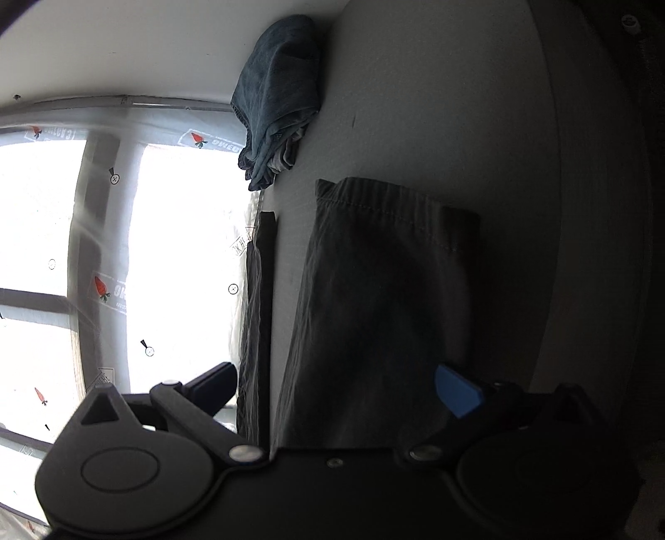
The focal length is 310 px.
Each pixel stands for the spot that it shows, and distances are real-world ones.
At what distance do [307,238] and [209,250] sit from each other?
0.517 meters

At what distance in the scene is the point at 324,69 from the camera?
38.3 cm

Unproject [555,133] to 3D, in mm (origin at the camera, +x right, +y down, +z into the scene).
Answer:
(91, -65, 95)

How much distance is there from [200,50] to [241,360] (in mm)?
796

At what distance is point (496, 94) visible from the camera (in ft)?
0.392

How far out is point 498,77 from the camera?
0.116m

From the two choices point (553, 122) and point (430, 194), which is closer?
point (553, 122)

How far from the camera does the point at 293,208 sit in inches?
18.16

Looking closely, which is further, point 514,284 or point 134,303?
point 134,303

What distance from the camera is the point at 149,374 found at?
750 mm

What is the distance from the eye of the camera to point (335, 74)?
0.337 metres

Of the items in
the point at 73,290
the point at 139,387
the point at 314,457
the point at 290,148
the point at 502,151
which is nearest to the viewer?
the point at 314,457

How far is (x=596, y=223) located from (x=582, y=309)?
0.115 ft

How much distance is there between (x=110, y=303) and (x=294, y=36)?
77.3 centimetres

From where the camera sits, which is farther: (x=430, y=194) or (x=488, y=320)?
(x=430, y=194)

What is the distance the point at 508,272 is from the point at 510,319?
2.1 cm

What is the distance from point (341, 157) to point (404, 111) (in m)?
0.111

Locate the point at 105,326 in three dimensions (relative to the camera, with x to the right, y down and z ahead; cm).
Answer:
(-65.1, 10.9, 68.1)

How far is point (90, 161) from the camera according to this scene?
590 mm

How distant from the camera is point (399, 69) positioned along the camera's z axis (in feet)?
0.657

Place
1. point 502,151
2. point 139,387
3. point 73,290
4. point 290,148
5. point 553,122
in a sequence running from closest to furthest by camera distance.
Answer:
point 553,122
point 502,151
point 290,148
point 73,290
point 139,387

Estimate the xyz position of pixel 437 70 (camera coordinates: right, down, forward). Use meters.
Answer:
(0.064, -0.141, 0.159)

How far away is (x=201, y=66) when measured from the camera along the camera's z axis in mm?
509
